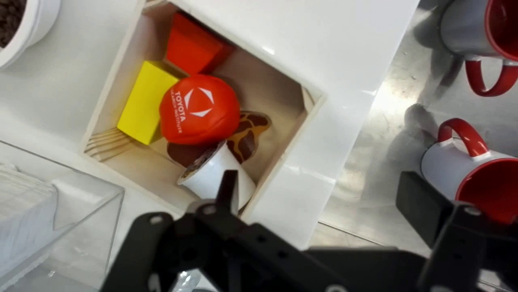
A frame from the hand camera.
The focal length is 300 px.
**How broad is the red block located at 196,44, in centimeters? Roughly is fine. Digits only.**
4

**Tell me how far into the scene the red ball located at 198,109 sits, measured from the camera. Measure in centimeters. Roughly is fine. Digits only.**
22

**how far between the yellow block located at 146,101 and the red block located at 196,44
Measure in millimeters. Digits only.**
63

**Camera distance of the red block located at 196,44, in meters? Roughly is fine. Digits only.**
0.23

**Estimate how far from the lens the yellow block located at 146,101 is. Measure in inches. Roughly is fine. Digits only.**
10

